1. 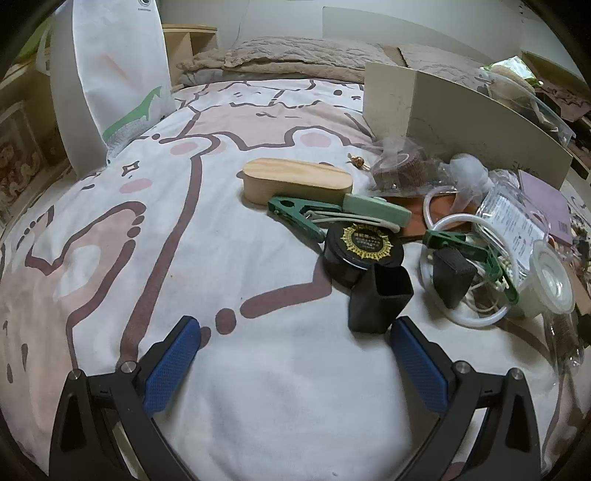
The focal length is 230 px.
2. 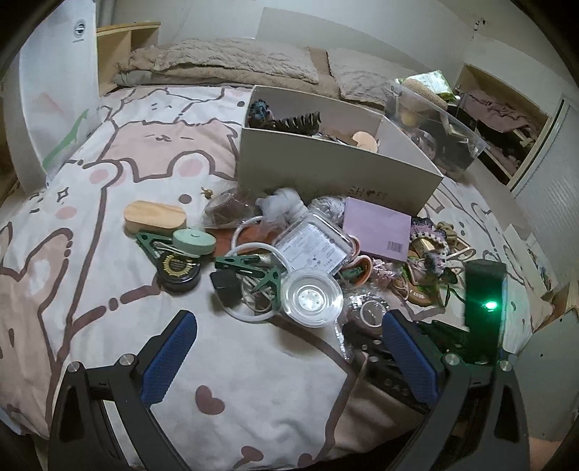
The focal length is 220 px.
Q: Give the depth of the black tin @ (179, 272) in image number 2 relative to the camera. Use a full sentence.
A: The camera is separated from the black tin @ (179, 272) in image number 2 by 206 millimeters.
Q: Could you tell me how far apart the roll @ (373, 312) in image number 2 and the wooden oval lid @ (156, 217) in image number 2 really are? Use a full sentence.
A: The 3D distance between the roll @ (373, 312) in image number 2 and the wooden oval lid @ (156, 217) in image number 2 comes to 267 millimeters.
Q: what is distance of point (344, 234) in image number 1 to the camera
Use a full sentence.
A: Looking through the camera, point (344, 234) in image number 1 is about 132 millimeters away.
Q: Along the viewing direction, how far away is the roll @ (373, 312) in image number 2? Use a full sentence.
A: The z-distance from the camera to the roll @ (373, 312) in image number 2 is 212 millimeters.
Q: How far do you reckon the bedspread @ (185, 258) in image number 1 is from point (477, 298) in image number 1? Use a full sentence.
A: The distance separating the bedspread @ (185, 258) in image number 1 and point (477, 298) in image number 1 is roughly 198 millimeters.
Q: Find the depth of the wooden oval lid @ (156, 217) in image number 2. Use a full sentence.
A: The camera sees the wooden oval lid @ (156, 217) in image number 2 at a depth of 231 millimeters.
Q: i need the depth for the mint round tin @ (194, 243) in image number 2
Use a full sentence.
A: The distance between the camera and the mint round tin @ (194, 243) in image number 2 comes out to 216 millimeters.
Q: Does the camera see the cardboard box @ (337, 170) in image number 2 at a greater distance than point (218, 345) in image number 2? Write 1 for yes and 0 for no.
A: 1
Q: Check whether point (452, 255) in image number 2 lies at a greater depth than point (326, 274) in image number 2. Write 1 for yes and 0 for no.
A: 1
